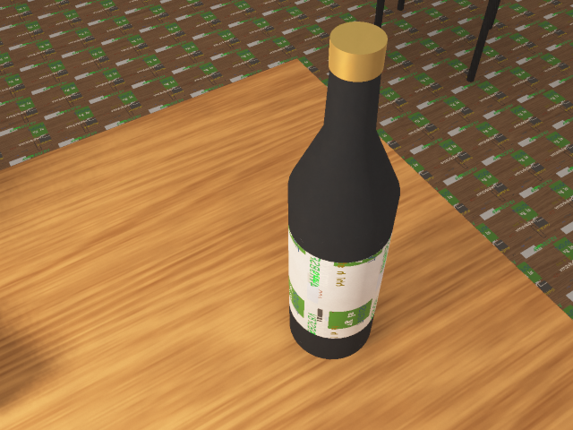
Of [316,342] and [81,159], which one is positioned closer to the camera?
[316,342]

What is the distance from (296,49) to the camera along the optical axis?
2.285m

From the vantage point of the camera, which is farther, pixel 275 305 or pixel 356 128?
pixel 275 305

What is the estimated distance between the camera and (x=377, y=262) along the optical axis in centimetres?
40.6

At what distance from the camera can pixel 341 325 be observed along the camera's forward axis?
0.457 meters

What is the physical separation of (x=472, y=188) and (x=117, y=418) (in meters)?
1.535

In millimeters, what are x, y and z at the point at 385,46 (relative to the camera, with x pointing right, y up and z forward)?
(51, 87, 293)

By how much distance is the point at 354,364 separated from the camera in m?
0.502

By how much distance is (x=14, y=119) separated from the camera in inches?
80.02

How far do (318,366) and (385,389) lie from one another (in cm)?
6.0

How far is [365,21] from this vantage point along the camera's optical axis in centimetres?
241.2

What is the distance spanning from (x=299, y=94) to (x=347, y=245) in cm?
40.7

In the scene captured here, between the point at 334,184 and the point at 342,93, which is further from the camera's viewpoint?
the point at 334,184

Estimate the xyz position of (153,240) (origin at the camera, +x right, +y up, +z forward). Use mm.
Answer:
(-138, -27, 591)

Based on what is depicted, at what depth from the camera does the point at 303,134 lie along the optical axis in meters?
0.691

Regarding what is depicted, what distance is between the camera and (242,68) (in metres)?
2.210

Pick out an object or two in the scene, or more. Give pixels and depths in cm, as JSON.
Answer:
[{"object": "bottle", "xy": [342, 204], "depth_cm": 35.3}]

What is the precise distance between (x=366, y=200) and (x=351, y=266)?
0.060 metres
